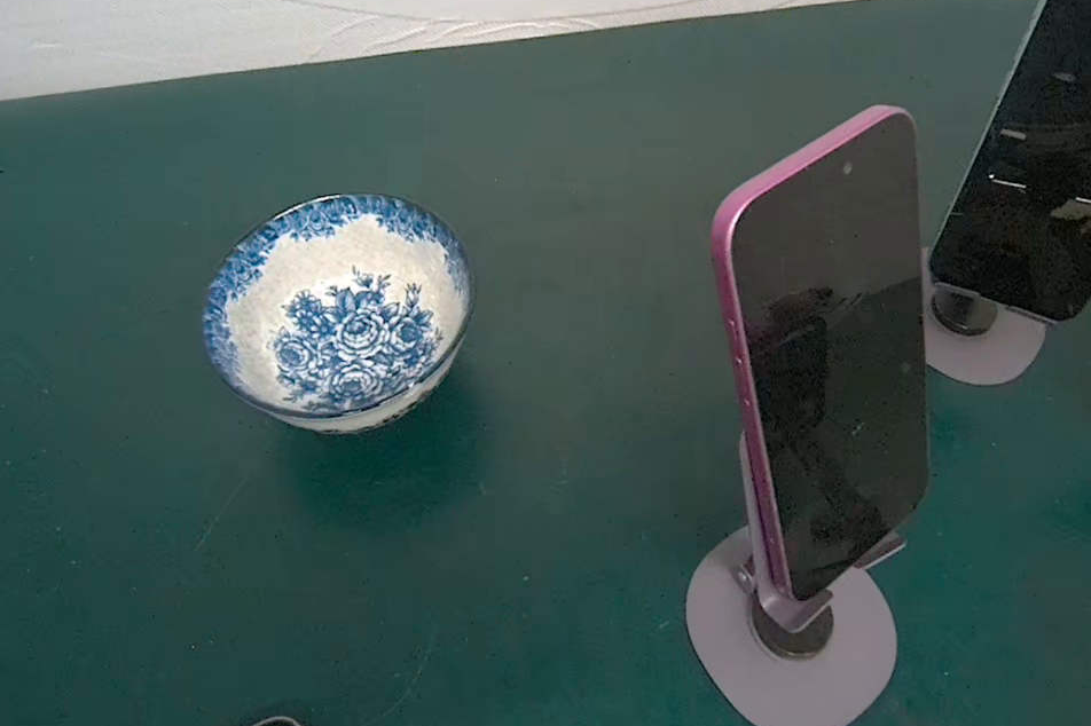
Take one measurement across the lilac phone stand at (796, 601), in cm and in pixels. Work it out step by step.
Actual size: about 8.6 cm
Edges: (698, 568), (895, 635)
Size in pixels = sqrt((895 - 698)^2 + (635 - 568)^2) = 208 px
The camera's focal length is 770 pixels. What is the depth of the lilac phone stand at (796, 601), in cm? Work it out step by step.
Depth = focal length * actual size / size in pixels = 770 * 8.6 / 208 = 31.8 cm
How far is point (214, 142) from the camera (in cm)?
47.8
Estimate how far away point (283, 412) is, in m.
0.314
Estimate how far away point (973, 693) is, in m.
0.313
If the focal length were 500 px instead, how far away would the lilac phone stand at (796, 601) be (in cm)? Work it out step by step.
Depth = focal length * actual size / size in pixels = 500 * 8.6 / 208 = 20.7 cm
